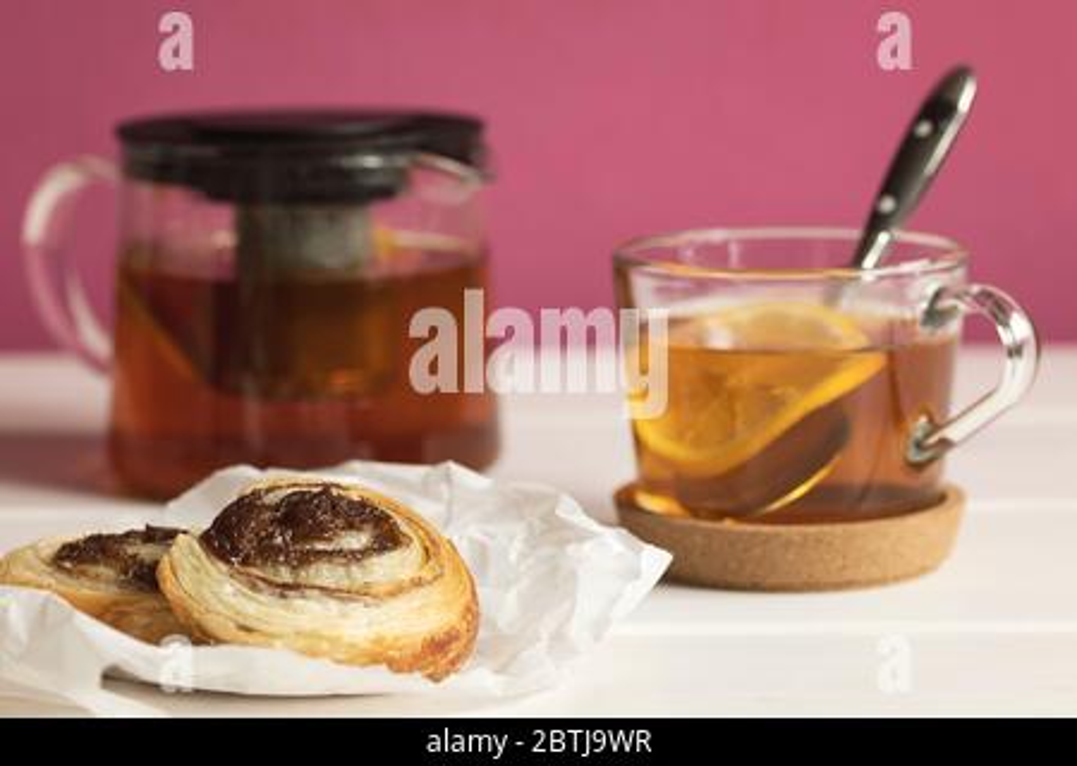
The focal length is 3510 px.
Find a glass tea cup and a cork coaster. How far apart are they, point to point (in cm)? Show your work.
Glass tea cup: at (802, 372), depth ≈ 98.9 cm
Cork coaster: at (800, 549), depth ≈ 99.0 cm
Difference in the image plane ≈ 5.0 cm
Depth difference = 99.0 - 98.9 = 0.1 cm
Total distance = √(difference in the image plane² + depth difference²) = √(5.0² + 0.1²) = 5.0 cm
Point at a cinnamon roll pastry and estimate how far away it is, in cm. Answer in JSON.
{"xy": [326, 580], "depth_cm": 90.3}
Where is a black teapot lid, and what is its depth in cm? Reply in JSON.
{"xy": [295, 154], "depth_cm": 108.5}
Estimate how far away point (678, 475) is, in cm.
101.3
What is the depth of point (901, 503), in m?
1.009
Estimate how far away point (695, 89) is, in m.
1.393
